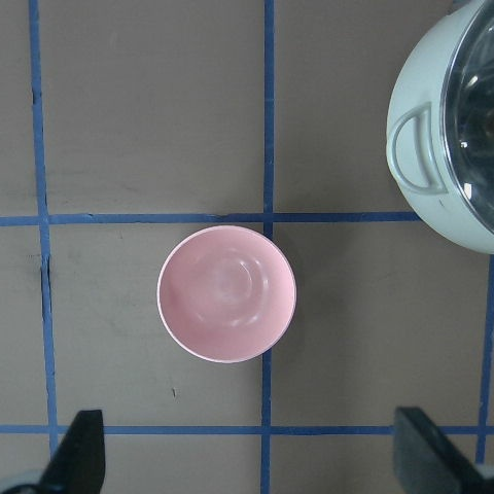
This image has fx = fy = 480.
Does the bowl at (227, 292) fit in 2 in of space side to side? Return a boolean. False
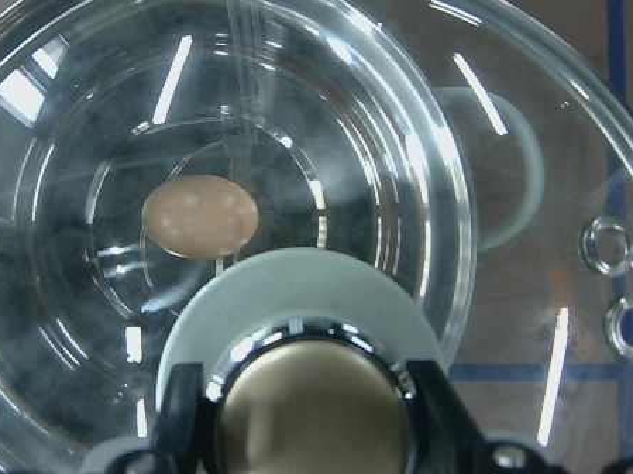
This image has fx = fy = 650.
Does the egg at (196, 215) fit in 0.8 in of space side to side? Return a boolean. False
